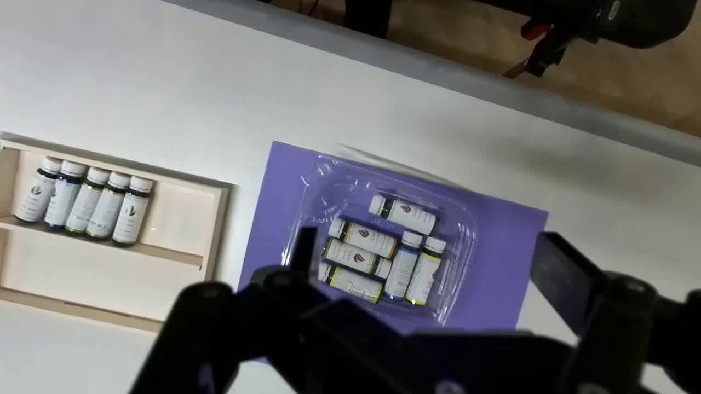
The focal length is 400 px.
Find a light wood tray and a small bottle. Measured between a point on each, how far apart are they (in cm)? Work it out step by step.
Light wood tray: pixel (72, 275), depth ≈ 47.9 cm
Small bottle: pixel (35, 203), depth ≈ 45.8 cm
Difference across the image ≈ 9.0 cm
Depth difference = 47.9 - 45.8 = 2.1 cm
Total distance = √(difference across the image² + depth difference²) = √(9.0² + 2.1²) = 9.2 cm
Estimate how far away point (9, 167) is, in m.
0.47
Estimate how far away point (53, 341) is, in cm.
48.7
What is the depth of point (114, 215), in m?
0.46
